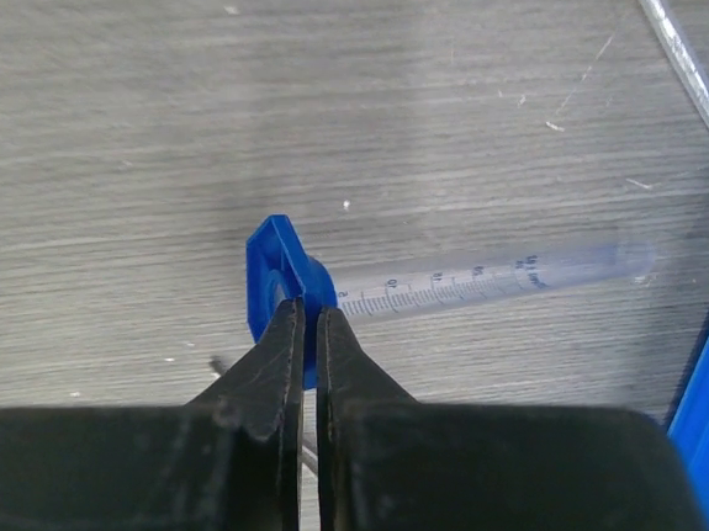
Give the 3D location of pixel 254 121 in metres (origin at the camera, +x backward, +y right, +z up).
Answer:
(-0.217, -0.042, 0.060)

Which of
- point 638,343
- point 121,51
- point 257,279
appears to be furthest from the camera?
point 638,343

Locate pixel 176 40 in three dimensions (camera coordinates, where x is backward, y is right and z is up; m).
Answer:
(-0.208, -0.071, 0.091)

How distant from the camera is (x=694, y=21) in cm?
23.3

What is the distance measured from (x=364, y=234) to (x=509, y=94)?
8.6 centimetres

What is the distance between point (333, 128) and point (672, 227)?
16.1 cm

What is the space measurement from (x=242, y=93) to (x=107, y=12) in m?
0.061

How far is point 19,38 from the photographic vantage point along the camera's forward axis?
0.200 m

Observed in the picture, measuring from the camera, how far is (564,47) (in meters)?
0.228

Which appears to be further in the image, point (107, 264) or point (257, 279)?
point (107, 264)

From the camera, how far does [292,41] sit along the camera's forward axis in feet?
0.700

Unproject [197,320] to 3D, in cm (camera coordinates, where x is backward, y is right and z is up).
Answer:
(-23.0, -6.9, -2.4)

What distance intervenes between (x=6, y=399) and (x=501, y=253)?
8.99 inches

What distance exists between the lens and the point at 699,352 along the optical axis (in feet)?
0.867

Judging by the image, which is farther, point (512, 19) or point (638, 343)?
point (638, 343)

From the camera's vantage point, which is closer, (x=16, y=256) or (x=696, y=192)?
(x=16, y=256)

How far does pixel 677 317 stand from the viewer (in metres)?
0.259

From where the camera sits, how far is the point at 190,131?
21.5 cm

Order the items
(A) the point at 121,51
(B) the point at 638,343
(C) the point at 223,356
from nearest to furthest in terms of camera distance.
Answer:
(A) the point at 121,51 < (C) the point at 223,356 < (B) the point at 638,343

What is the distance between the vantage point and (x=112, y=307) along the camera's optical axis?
224 mm

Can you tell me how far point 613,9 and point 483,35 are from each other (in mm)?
57

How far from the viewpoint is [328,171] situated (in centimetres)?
22.5

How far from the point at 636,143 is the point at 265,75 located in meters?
0.164
